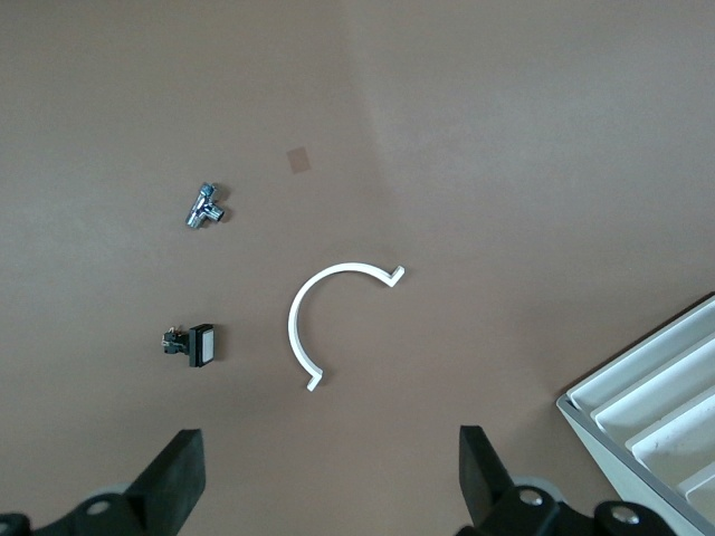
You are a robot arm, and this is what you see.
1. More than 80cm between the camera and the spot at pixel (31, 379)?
No.
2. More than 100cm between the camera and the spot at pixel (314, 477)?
No.
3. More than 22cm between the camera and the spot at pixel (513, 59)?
Yes.
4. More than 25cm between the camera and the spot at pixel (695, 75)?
Yes.
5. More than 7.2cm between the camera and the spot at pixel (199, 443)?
Yes.
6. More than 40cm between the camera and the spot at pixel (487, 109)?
Yes.
